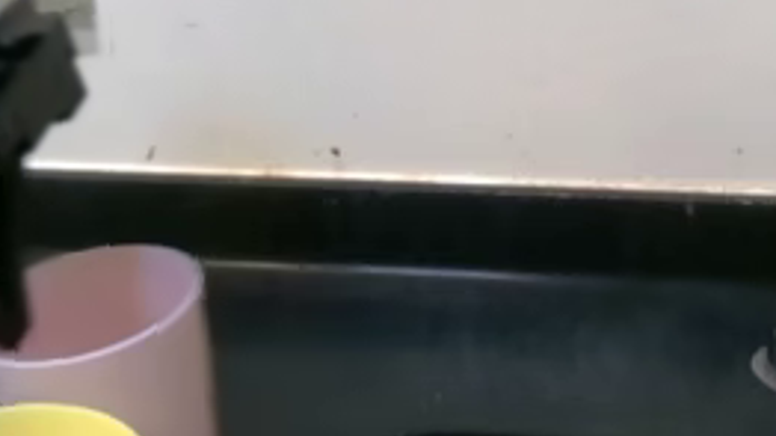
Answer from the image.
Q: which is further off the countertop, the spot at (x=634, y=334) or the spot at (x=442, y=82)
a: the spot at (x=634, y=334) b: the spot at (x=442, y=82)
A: b
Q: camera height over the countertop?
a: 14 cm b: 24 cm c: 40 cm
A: b
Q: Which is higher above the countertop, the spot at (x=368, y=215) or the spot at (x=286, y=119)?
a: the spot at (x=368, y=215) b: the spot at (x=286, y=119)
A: b
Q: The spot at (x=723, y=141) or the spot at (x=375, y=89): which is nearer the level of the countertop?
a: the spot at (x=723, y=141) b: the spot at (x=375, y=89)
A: a
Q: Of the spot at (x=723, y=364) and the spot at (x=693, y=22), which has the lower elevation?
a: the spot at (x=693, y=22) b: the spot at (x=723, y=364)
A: b
